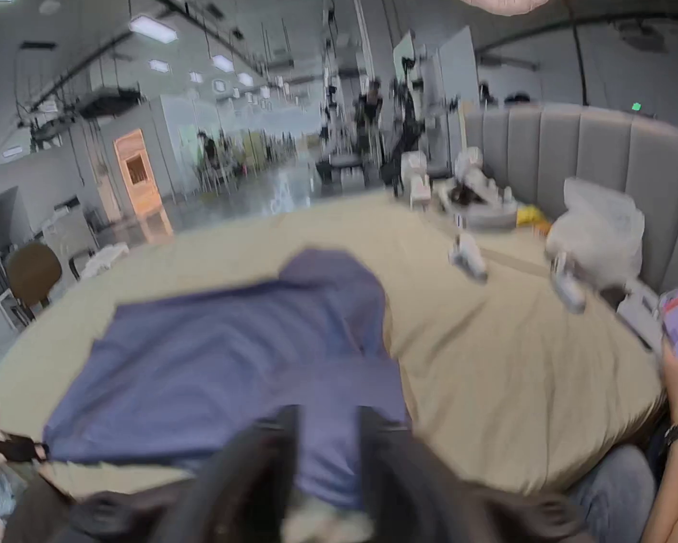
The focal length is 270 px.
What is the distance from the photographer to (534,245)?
0.58 m

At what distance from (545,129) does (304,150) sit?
7.30 m

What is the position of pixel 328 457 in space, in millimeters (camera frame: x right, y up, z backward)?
(-9, -188, -234)

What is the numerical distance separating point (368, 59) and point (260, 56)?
3.17 metres

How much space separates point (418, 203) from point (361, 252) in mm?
388

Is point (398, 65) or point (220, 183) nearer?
point (398, 65)

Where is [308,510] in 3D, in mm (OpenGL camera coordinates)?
(-28, -228, -193)

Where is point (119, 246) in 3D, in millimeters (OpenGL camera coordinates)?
(-1157, 155, -1138)

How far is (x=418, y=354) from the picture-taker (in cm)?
35.8

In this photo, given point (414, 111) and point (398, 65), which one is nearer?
point (414, 111)

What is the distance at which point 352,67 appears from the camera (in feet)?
20.29

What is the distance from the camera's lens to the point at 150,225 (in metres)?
4.41

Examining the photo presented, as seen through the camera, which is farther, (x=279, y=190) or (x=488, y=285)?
(x=279, y=190)

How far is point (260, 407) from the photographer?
309 millimetres

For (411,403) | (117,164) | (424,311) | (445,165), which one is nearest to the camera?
(411,403)

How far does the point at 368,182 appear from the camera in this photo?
3.64 metres

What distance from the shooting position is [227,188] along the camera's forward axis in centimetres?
566.0

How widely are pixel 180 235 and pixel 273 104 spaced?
7002mm

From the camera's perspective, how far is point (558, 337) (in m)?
0.33

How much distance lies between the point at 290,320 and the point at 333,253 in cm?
22.9

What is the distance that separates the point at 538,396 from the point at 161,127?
319.41 inches

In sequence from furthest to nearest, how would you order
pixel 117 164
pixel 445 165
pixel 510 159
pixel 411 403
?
pixel 117 164 → pixel 445 165 → pixel 510 159 → pixel 411 403

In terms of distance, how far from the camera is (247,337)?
1.441 feet
